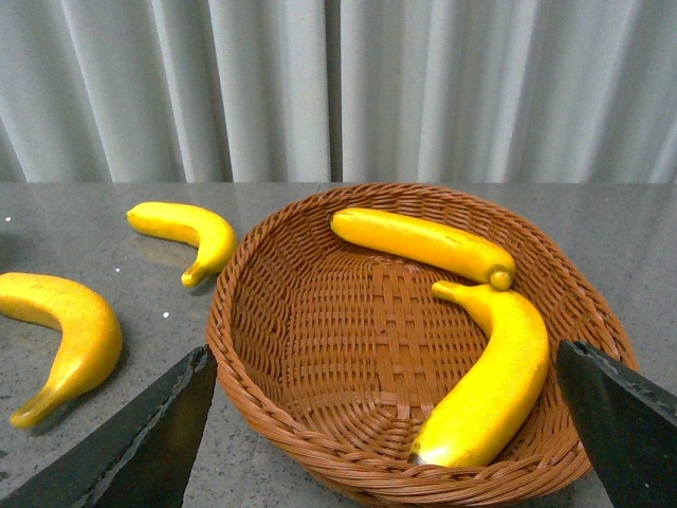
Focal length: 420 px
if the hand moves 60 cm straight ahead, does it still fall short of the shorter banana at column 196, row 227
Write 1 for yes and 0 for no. 0
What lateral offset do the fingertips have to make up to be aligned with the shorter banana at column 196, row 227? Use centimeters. 16.1 cm to the left, approximately.
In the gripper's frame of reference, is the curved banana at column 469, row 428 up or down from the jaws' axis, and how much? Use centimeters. Move the gripper 11.0 cm down.
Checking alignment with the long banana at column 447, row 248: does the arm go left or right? Right for the long banana at column 447, row 248.
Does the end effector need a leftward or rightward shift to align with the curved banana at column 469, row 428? Right, no doubt.
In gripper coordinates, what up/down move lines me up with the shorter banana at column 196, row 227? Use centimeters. You'd move 12.5 cm down.
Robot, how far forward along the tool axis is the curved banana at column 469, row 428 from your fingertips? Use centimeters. 6.5 cm in the pointing direction.
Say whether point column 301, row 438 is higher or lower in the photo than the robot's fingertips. In the photo, point column 301, row 438 appears lower than the robot's fingertips.
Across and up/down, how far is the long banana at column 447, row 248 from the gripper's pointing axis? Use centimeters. Go 8.7 cm to the right and 10.7 cm down.
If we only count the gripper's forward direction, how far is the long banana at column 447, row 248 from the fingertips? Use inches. Estimated 9.8 in.
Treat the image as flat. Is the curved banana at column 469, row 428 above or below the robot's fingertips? In the image, the curved banana at column 469, row 428 is below the robot's fingertips.
